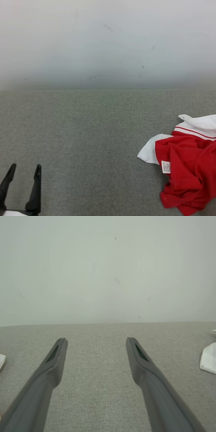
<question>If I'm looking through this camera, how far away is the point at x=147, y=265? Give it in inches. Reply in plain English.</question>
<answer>Measured from the camera, the point at x=147, y=265 is 26.0 inches away.</answer>
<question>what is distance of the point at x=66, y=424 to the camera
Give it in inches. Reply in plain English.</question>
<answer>The range from the camera to the point at x=66, y=424 is 7.5 inches.</answer>
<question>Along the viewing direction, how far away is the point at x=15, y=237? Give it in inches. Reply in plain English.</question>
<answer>Measured from the camera, the point at x=15, y=237 is 21.1 inches away.</answer>
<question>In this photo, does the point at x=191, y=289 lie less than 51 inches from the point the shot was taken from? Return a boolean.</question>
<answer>True</answer>
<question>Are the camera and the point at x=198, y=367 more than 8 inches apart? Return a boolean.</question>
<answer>True</answer>
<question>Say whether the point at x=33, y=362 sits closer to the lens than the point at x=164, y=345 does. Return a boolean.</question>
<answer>True</answer>
